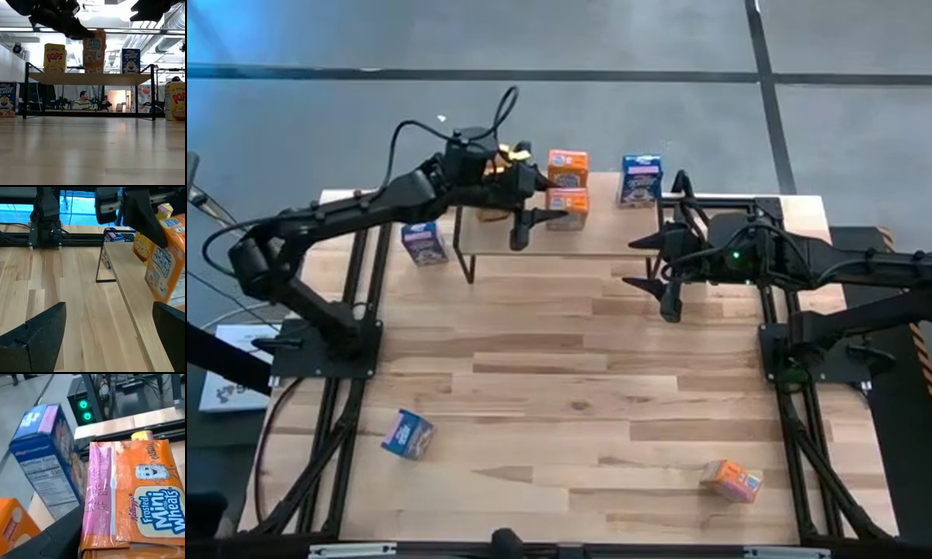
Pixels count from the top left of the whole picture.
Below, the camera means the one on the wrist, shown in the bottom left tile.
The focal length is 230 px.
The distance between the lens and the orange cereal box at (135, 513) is 7.9 centimetres.
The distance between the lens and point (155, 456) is 10.3 centimetres.
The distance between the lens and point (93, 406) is 177.0 centimetres.
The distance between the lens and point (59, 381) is 415.2 centimetres.
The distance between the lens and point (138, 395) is 270.0 centimetres.
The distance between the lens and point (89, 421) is 222.1 centimetres.
